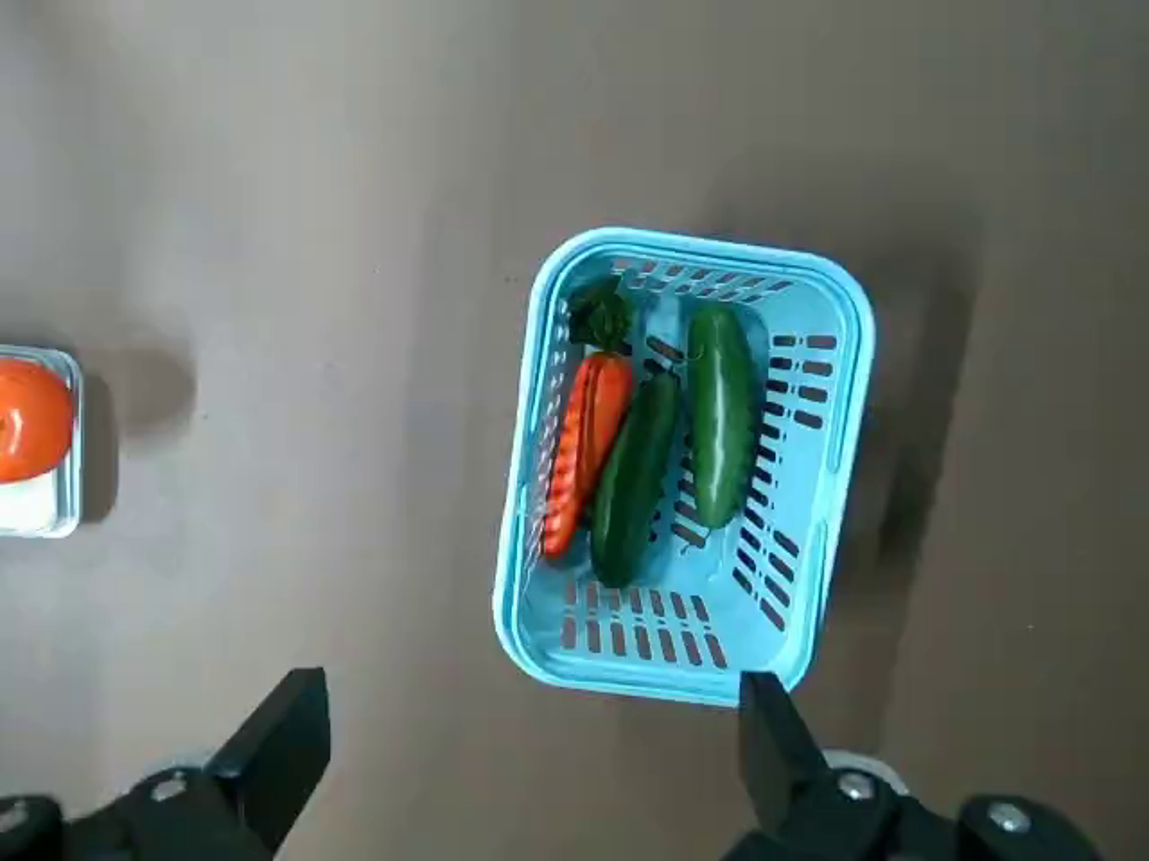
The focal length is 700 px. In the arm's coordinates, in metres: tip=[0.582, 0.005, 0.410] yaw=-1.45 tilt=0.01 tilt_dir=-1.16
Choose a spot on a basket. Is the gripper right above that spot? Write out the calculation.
Basket: at (692, 458)
Where the gripper would land: (564, 449)
Gap right in the image ≈ 0.100 m
Gap up in the image ≈ -0.009 m
Image right, in the arm's axes = (cos(yaw), sin(yaw)) = (cos(-1.45), sin(-1.45)) = (0.121, -0.993)
Image up, in the arm's axes = (-sin(yaw), cos(yaw)) = (0.993, 0.121)
Move = gap right * image right + gap up * image up = 0.100 * (0.121, -0.993) + (-0.009) * (0.993, 0.121) = (0.003, -0.100) m
Goal = tip + move = (0.582, 0.005) + (0.003, -0.100) = (0.585, -0.095) m
Length of the move = sqrt(0.003^2 + (-0.100)^2) = 0.100 m
Lined up (within 0.02 m)? 0.100 >= 0.02, so no
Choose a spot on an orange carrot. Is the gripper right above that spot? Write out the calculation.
Orange carrot: at (586, 447)
Where the gripper would land: (564, 449)
Gap right in the image ≈ 0.016 m
Gap up in the image ≈ 0.002 m
Image right, in the arm's axes = (cos(yaw), sin(yaw)) = (cos(-1.45), sin(-1.45)) = (0.121, -0.993)
Image up, in the arm's axes = (-sin(yaw), cos(yaw)) = (0.993, 0.121)
Move = gap right * image right + gap up * image up = 0.016 * (0.121, -0.993) + 0.002 * (0.993, 0.121) = (0.004, -0.016) m
Goal = tip + move = (0.582, 0.005) + (0.004, -0.016) = (0.586, -0.011) m
Length of the move = sqrt(0.004^2 + (-0.016)^2) = 0.016 m
Lined up (within 0.02 m)? 0.016 < 0.02, so yes
